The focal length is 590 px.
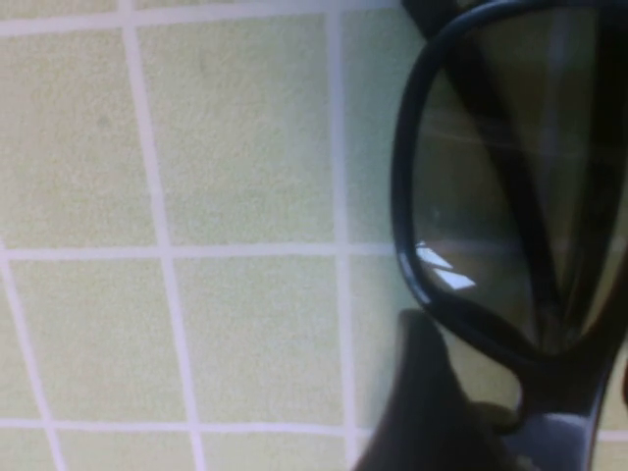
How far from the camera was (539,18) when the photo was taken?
0.380ft

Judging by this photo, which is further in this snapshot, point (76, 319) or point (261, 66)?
point (76, 319)

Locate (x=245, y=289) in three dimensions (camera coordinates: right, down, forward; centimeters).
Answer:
(-1.6, 1.0, 14.5)

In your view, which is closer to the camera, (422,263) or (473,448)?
(473,448)

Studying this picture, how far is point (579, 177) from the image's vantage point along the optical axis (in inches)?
4.95

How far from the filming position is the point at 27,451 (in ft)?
0.552

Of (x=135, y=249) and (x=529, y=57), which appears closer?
(x=529, y=57)

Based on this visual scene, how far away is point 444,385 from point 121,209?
89mm

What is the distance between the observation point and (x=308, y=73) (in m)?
0.125

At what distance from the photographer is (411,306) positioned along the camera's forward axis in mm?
142

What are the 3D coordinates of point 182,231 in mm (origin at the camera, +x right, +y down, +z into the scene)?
(-31, -4, 140)

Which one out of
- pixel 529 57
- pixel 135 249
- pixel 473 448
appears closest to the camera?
pixel 473 448

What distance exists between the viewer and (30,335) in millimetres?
154

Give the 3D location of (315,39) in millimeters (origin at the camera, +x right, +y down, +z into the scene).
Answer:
(1, -43, 122)

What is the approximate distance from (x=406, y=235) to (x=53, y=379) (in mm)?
100

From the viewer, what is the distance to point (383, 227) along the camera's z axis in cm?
13.6

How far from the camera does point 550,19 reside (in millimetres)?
116

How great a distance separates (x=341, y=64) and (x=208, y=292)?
62 mm

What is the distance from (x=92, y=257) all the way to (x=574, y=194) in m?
0.111

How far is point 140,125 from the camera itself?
132 mm

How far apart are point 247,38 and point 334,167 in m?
0.032

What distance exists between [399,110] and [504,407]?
0.260 ft

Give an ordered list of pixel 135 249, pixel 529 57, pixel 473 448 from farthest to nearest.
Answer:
pixel 135 249
pixel 529 57
pixel 473 448
